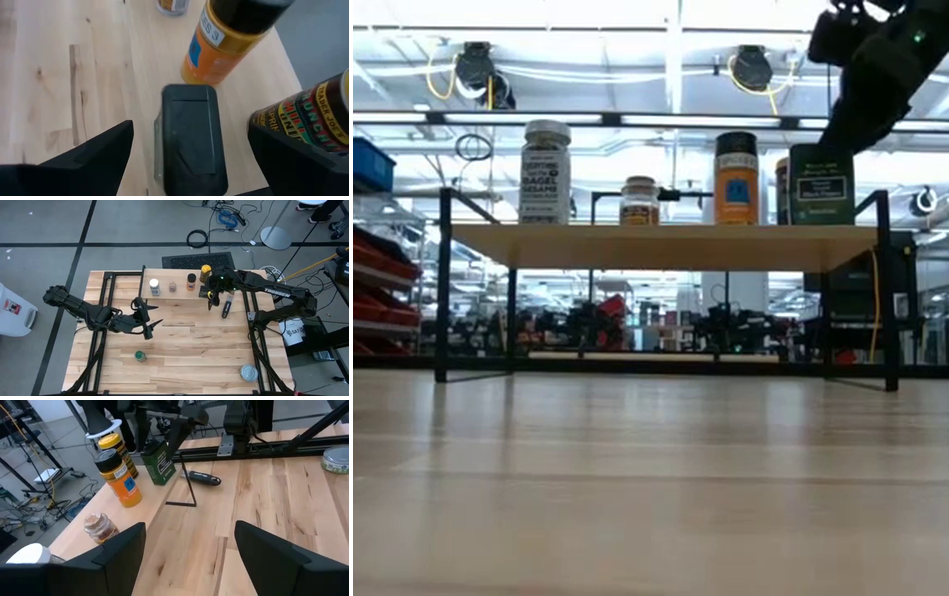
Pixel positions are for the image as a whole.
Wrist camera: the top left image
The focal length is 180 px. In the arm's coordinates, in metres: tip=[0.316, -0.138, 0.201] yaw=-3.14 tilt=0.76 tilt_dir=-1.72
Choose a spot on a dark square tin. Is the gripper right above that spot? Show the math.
Dark square tin: at (190, 130)
Going straight down, the gripper lands at: (192, 129)
Offset right in the image ≈ -0.006 m
Offset up in the image ≈ -0.005 m
Image right, in the arm's axes = (cos(yaw), sin(yaw)) = (cos(-3.14), sin(-3.14)) = (-1.000, -0.002)
Image up, in the arm's axes = (-sin(yaw), cos(yaw)) = (0.002, -1.000)
Move = offset right * image right + offset up * image up = -0.006 * (-1.000, -0.002) + (-0.005) * (0.002, -1.000) = (0.006, 0.005) m
New position = tip + move = (0.316, -0.138) + (0.006, 0.005) = (0.322, -0.133) m
Length of the move = sqrt(0.006^2 + 0.005^2) = 0.008 m
Lined up (within 0.02 m)? 0.008 < 0.02, so yes
